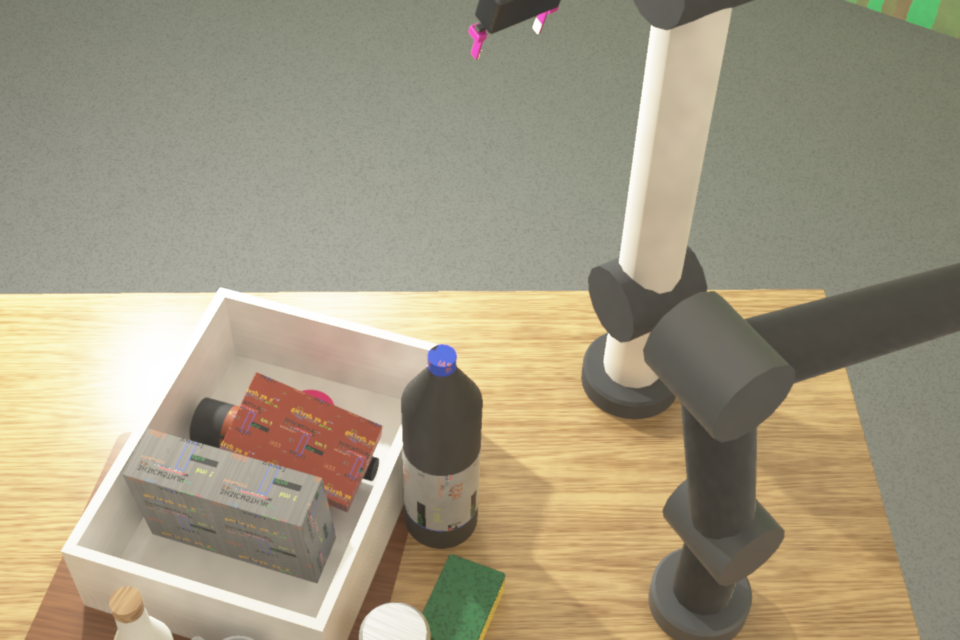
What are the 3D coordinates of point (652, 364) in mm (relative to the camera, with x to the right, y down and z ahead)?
(148, 38, 1104)

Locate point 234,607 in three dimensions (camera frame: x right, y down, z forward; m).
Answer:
(-0.257, 0.301, 1.349)

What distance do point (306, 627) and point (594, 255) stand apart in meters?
1.503

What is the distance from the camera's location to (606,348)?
165.5 centimetres

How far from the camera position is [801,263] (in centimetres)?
270.2

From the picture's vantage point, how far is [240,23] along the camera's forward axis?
125.35 inches

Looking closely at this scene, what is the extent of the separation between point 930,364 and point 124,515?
5.481 feet

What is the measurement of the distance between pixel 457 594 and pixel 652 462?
1.056 feet

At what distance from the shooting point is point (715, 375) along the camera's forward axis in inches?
41.20

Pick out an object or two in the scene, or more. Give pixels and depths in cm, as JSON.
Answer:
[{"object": "bottle", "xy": [441, 451], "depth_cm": 137.6}]

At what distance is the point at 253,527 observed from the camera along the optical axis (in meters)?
1.412

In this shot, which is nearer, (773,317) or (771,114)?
(773,317)

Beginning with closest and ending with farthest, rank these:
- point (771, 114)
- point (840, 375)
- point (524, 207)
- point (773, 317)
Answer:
point (773, 317)
point (840, 375)
point (524, 207)
point (771, 114)

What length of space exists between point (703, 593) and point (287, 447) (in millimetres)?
495

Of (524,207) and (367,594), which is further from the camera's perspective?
(524,207)

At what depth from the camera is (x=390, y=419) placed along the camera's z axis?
164.7 centimetres

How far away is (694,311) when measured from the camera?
1077 mm

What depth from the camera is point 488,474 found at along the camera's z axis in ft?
5.259
